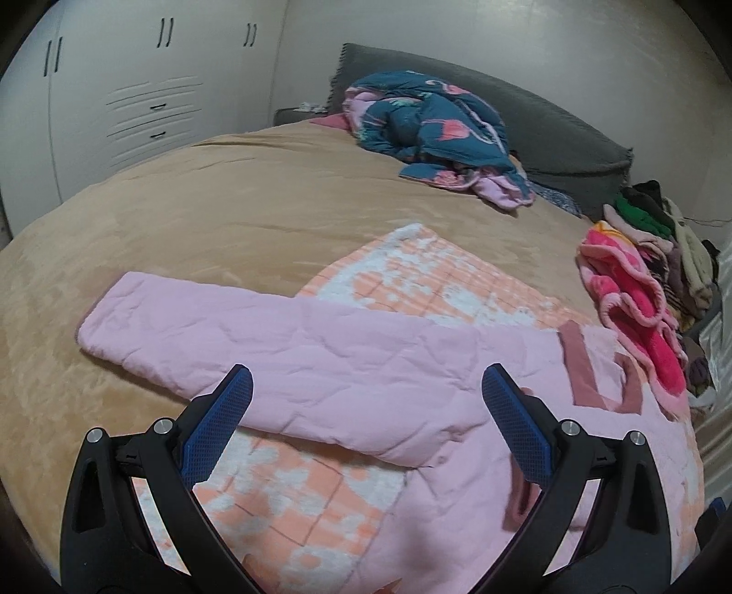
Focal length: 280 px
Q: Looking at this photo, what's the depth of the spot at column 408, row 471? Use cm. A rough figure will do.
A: Somewhere near 22 centimetres.
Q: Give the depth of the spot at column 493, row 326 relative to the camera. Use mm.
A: Somewhere near 362 millimetres.
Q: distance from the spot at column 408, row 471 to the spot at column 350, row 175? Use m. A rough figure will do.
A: About 0.79 metres apart.
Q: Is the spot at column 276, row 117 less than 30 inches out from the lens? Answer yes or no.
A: No.
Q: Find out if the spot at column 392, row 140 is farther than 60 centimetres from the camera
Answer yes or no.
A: Yes.
